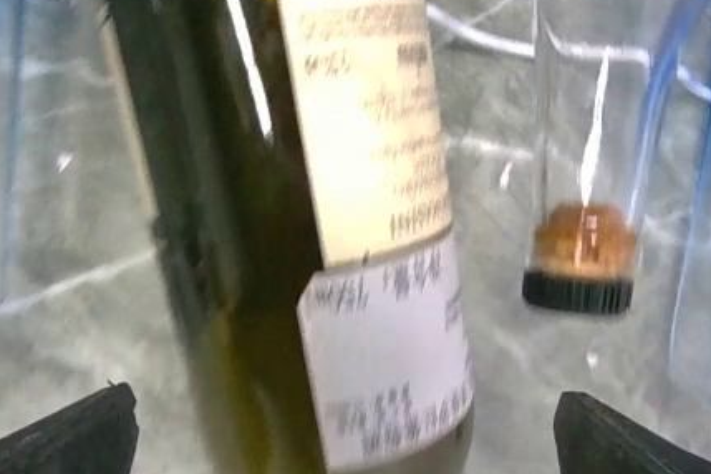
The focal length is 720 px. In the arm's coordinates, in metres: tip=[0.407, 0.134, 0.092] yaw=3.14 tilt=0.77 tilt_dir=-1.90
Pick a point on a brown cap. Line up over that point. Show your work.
Brown cap: pixel (582, 254)
Spot straight below the gripper: (330, 395)
Error right in the image ≈ 0.068 m
Error up in the image ≈ 0.029 m
Image right, in the arm's axes = (cos(yaw), sin(yaw)) = (cos(3.14), sin(3.14)) = (-1.000, 0.002)
Image up, in the arm's axes = (-sin(yaw), cos(yaw)) = (-0.002, -1.000)
Move = error right · image right + error up · image up = 0.068 · (-1.000, 0.002) + 0.029 · (-0.002, -1.000) = (-0.068, -0.029) m
Target = tip + move = (0.407, 0.134) + (-0.068, -0.029) = (0.339, 0.105) m
Distance to move = √((-0.068)² + (-0.029)²) = 0.074 m
Lined up before moving (within 0.02 m)? 0.074 ≥ 0.02, so no
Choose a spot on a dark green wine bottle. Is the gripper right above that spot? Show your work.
Dark green wine bottle: pixel (319, 204)
Spot straight below the gripper: (330, 395)
Error right in the image ≈ -0.003 m
Error up in the image ≈ 0.042 m
Image right, in the arm's axes = (cos(yaw), sin(yaw)) = (cos(3.14), sin(3.14)) = (-1.000, 0.002)
Image up, in the arm's axes = (-sin(yaw), cos(yaw)) = (-0.002, -1.000)
Move = error right · image right + error up · image up = -0.003 · (-1.000, 0.002) + 0.042 · (-0.002, -1.000) = (0.003, -0.042) m
Target = tip + move = (0.407, 0.134) + (0.003, -0.042) = (0.410, 0.092) m
Distance to move = √(0.003² + (-0.042)²) = 0.042 m
Lined up (within 0.02 m)? 0.042 ≥ 0.02, so no
